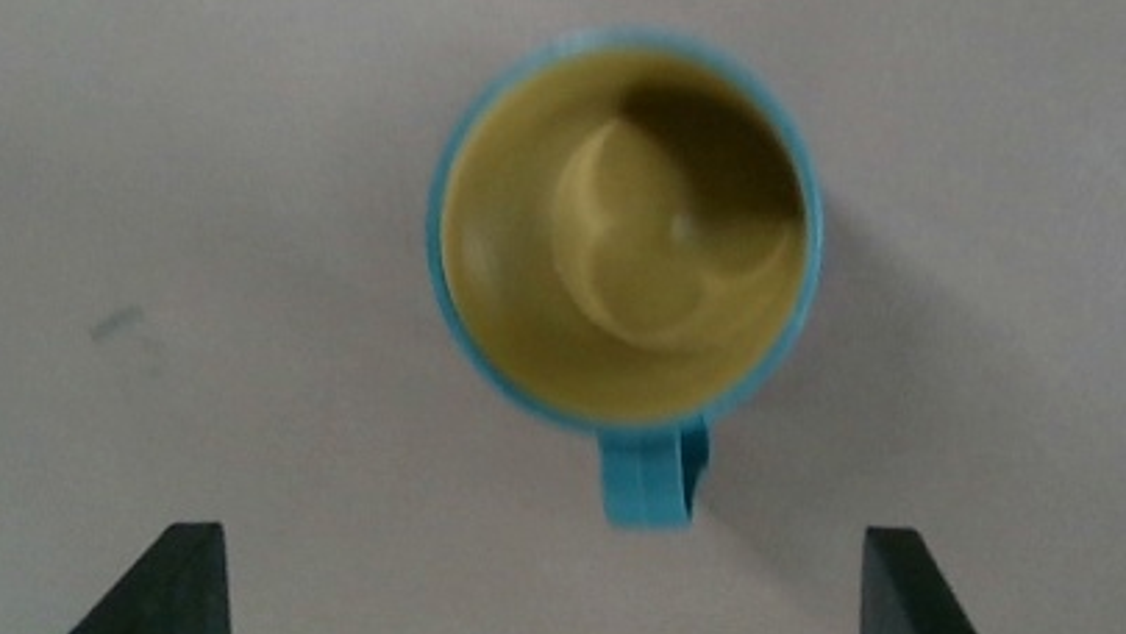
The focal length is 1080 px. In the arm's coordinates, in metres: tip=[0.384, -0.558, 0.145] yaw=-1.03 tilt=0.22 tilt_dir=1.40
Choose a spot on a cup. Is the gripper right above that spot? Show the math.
Cup: at (624, 232)
Spot straight below the gripper: (614, 490)
Error right in the image ≈ -0.010 m
Error up in the image ≈ 0.055 m
Image right, in the arm's axes = (cos(yaw), sin(yaw)) = (cos(-1.03), sin(-1.03)) = (0.515, -0.857)
Image up, in the arm's axes = (-sin(yaw), cos(yaw)) = (0.857, 0.515)
Move = error right · image right + error up · image up = -0.010 · (0.515, -0.857) + 0.055 · (0.857, 0.515) = (0.042, 0.037) m
New position = tip + move = (0.384, -0.558) + (0.042, 0.037) = (0.426, -0.521) m
Length of the move = √(0.042² + 0.037²) = 0.056 m
Lined up (within 0.02 m)? 0.056 ≥ 0.02, so no
